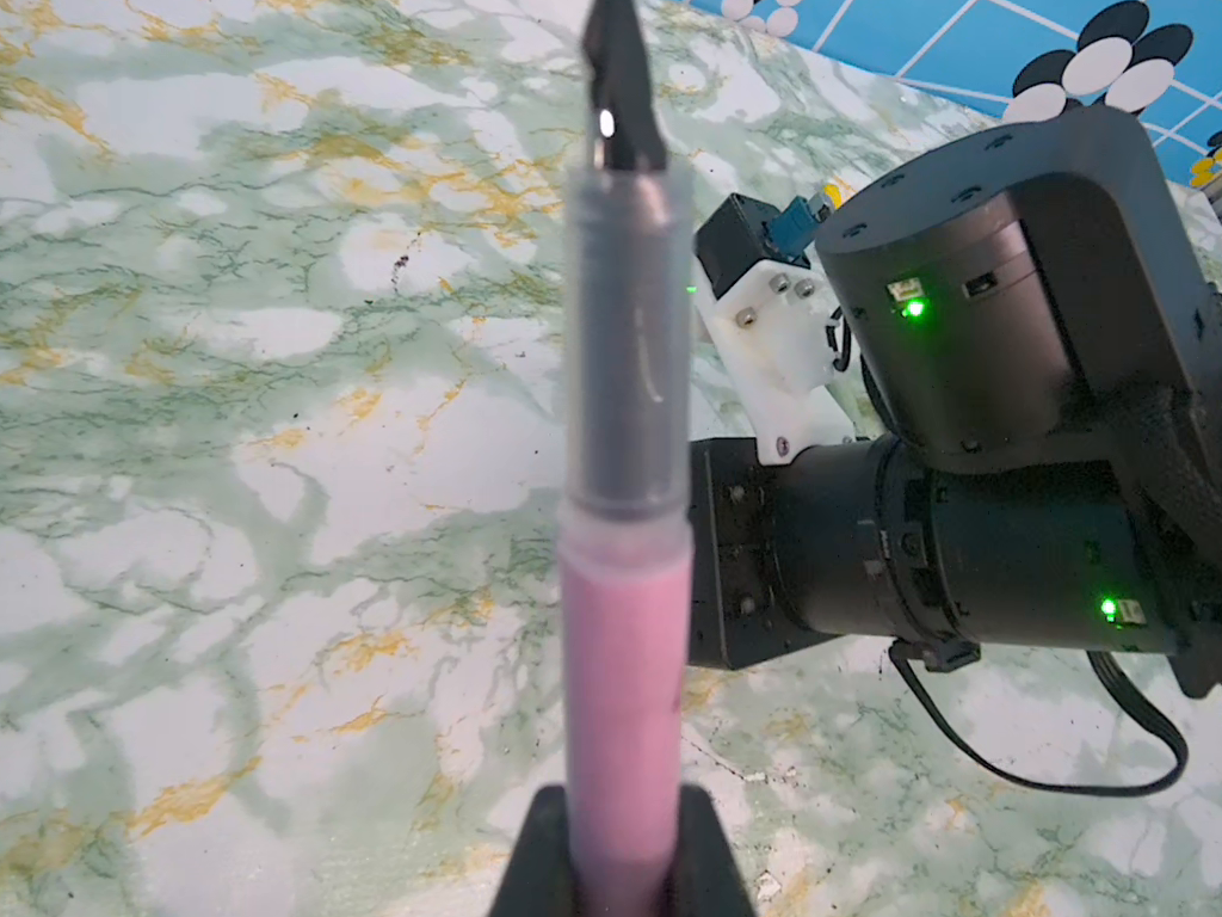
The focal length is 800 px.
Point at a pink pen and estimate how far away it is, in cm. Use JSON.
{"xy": [625, 541], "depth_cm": 6.8}
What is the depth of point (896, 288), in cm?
17.5
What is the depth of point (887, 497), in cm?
22.0
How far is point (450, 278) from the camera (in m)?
0.378
